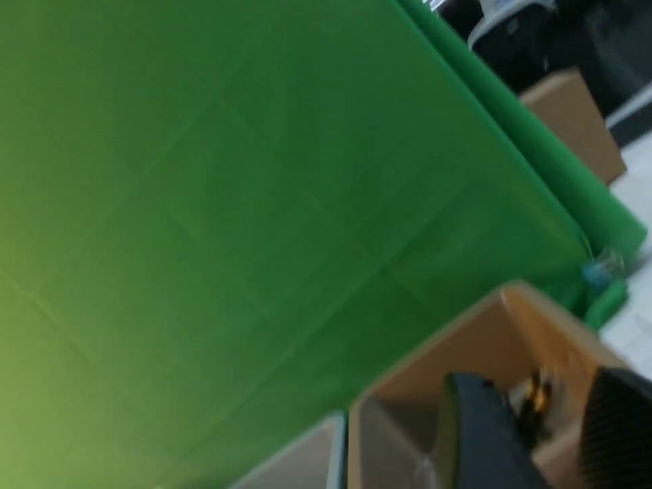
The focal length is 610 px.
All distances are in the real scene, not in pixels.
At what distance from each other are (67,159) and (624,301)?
614 mm

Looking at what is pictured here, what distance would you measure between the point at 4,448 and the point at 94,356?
0.174m

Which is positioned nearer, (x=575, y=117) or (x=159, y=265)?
(x=159, y=265)

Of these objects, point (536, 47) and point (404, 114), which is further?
point (536, 47)

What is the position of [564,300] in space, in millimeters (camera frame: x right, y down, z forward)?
(254, 60, 667)

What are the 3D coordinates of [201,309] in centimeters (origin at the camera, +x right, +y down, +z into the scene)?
(-14.0, 7.3, 68.6)

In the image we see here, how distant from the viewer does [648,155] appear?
1.041 m

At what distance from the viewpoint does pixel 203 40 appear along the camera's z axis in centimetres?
62.6

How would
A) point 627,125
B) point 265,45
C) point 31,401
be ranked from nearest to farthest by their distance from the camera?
point 265,45 < point 31,401 < point 627,125

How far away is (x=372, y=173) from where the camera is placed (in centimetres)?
64.7

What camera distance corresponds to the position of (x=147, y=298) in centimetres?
68.6

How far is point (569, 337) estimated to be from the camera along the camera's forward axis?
499 millimetres

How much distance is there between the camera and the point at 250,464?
721 millimetres

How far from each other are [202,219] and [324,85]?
192 mm

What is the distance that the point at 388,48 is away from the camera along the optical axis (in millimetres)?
622

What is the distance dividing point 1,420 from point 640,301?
2.427ft

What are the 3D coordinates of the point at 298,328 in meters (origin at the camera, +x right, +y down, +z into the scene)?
(-0.031, 0.094, 0.686)

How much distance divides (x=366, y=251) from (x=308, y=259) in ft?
0.207

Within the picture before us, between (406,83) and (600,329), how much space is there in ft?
1.081

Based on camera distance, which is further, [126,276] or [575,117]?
[575,117]

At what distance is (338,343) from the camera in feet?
2.253

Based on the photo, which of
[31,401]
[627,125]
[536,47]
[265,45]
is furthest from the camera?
[536,47]

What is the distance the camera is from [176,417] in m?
0.715
